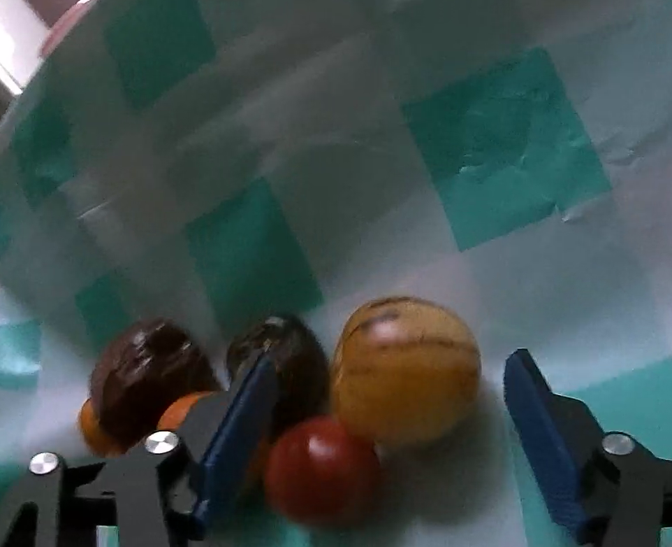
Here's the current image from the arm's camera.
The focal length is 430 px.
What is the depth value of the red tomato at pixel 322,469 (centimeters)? About 11.6 cm
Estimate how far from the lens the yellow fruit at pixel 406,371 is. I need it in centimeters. About 10.7 cm
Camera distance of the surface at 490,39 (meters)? About 0.125 m
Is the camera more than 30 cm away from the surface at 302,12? No
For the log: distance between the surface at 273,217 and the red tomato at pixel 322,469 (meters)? About 0.097 m
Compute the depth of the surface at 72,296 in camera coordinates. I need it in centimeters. About 23.4 cm
